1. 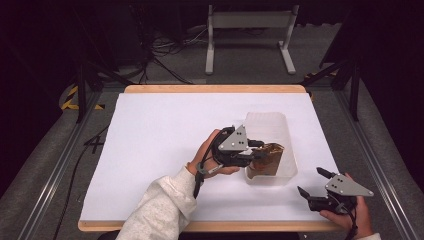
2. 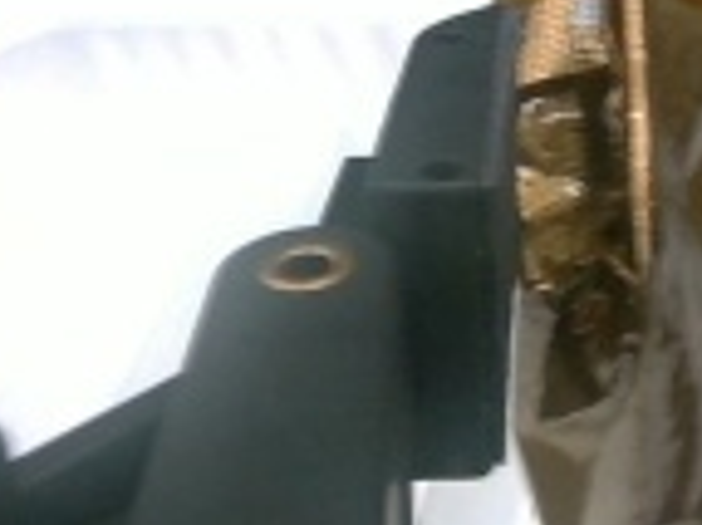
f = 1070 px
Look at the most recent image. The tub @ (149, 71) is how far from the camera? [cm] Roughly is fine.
about 44 centimeters
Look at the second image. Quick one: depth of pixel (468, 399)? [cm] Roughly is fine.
about 9 centimeters
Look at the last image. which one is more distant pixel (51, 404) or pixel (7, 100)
pixel (7, 100)
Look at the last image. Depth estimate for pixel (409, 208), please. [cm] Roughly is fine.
about 8 centimeters
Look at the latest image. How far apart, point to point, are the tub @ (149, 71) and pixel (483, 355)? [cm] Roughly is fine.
about 37 centimeters
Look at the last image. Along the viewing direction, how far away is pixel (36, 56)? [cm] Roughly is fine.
about 47 centimeters
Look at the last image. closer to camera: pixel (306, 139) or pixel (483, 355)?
pixel (483, 355)
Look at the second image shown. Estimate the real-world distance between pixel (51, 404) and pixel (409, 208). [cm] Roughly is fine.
about 27 centimeters
